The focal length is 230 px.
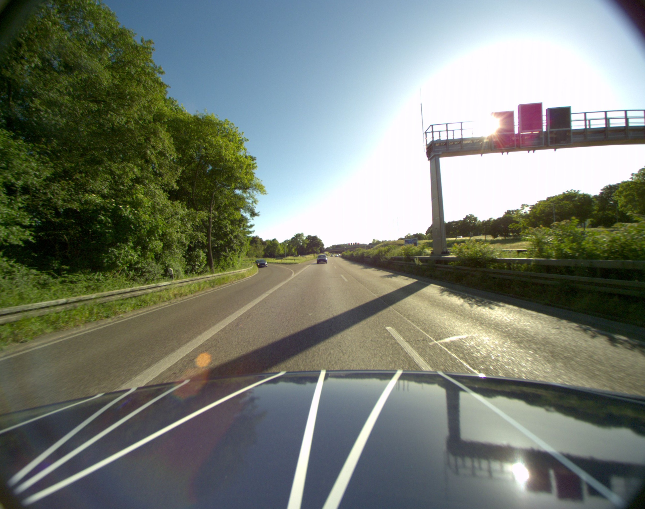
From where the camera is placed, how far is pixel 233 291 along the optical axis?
457 inches

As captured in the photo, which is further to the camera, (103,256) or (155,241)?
(155,241)

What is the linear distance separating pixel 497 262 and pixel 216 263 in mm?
21451

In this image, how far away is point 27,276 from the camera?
295 inches

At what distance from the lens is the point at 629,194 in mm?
43266

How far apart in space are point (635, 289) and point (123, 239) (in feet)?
52.4

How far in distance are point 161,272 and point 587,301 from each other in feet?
56.6

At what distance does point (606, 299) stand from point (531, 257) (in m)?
3.71

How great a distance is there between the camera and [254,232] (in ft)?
138

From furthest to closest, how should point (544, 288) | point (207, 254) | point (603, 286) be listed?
point (207, 254)
point (544, 288)
point (603, 286)

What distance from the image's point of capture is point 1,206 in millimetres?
5394

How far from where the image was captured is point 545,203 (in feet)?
175

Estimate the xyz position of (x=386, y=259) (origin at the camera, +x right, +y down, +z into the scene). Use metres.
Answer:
(6.92, 0.22, 25.20)

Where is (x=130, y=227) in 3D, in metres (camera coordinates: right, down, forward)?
(-8.31, -1.28, 9.75)

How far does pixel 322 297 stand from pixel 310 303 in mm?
1060

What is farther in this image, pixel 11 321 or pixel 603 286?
pixel 603 286

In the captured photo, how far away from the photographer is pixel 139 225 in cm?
1003

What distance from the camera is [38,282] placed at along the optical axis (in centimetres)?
758

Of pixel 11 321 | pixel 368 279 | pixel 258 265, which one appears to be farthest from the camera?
pixel 258 265

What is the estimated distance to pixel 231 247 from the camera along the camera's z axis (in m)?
22.3

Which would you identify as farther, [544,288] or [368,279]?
[368,279]

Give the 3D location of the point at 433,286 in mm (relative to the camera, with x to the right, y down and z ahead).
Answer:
(4991, 1347, 10322)

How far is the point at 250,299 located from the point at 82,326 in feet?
15.2
